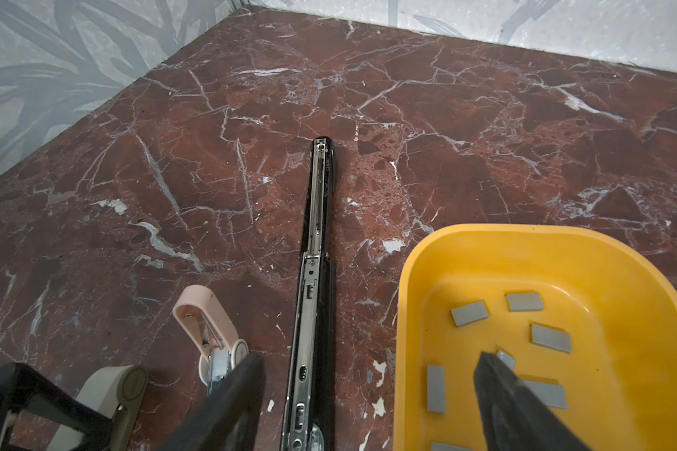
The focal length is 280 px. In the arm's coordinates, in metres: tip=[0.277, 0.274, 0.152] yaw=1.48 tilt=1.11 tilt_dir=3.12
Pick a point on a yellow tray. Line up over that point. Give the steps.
Yellow tray: at (583, 251)
Going straight down, the gripper lands at: (389, 399)
Gap right in the picture ≈ 0.147 m
Gap up in the picture ≈ 0.078 m
Picture right, in the arm's axes = (cos(yaw), sin(yaw)) = (cos(1.48), sin(1.48)) = (0.091, 0.996)
Picture up, in the arm's axes = (-sin(yaw), cos(yaw)) = (-0.996, 0.091)
Move = gap right × picture right + gap up × picture up = 0.147 × (0.091, 0.996) + 0.078 × (-0.996, 0.091) = (-0.064, 0.154) m
New position = tip + move = (0.277, 0.274) + (-0.064, 0.154) = (0.213, 0.428) m
Length of the move = √((-0.064)² + 0.154²) = 0.167 m
Lined up to begin with (within 0.02 m)? 0.167 ≥ 0.02, so no
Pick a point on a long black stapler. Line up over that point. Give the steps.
Long black stapler: at (315, 277)
Going straight down, the gripper lands at: (389, 399)
Gap right in the picture ≈ -0.056 m
Gap up in the picture ≈ 0.080 m
Picture right, in the arm's axes = (cos(yaw), sin(yaw)) = (cos(1.48), sin(1.48)) = (0.091, 0.996)
Picture up, in the arm's axes = (-sin(yaw), cos(yaw)) = (-0.996, 0.091)
Move = gap right × picture right + gap up × picture up = -0.056 × (0.091, 0.996) + 0.080 × (-0.996, 0.091) = (-0.085, -0.048) m
New position = tip + move = (0.277, 0.274) + (-0.085, -0.048) = (0.192, 0.226) m
Length of the move = √((-0.085)² + (-0.048)²) = 0.098 m
Lined up to begin with (within 0.02 m)? 0.098 ≥ 0.02, so no
